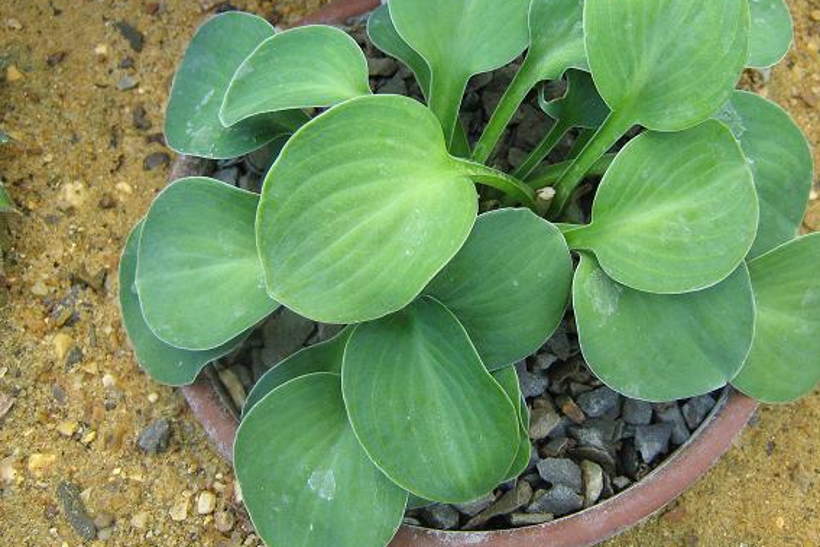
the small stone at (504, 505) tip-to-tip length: 3.2cm
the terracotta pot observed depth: 62.0cm
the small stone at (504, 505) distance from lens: 63.6cm
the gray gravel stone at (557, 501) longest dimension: 2.3cm
